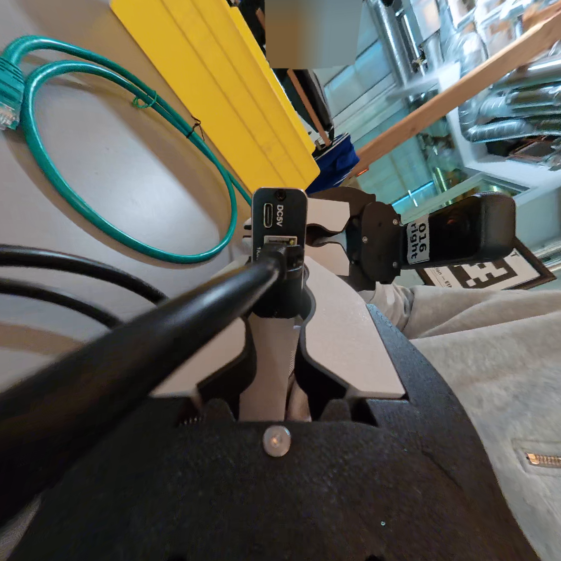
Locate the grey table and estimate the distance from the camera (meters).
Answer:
(106,152), 0.164 meters

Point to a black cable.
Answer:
(197,316)

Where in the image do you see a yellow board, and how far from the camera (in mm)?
(227, 91), 279 mm

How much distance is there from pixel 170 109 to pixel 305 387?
289mm

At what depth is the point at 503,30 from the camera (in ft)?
8.948

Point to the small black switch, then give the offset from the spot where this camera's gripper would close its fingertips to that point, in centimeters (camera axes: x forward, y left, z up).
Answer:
(279,218), offset (-4.0, -0.1, 1.8)

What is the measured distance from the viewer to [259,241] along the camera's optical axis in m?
0.110

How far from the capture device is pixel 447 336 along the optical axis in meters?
0.301

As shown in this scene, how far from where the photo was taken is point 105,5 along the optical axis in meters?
0.246

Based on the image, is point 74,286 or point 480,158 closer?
point 74,286

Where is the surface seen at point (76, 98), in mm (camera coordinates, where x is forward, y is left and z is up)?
(163, 141, 126)

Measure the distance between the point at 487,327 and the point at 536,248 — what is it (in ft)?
11.188

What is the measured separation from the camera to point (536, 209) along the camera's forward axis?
7.855ft

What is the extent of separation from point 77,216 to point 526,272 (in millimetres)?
1020

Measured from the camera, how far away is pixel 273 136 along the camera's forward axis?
300 mm

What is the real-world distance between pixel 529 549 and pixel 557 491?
0.247m

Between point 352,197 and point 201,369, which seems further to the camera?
point 352,197

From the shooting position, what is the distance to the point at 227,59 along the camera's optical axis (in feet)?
0.854

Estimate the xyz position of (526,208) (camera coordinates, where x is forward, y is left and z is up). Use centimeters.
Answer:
(240.1, -250.9, 73.8)

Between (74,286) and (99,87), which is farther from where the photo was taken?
(99,87)

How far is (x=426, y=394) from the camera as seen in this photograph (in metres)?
0.063
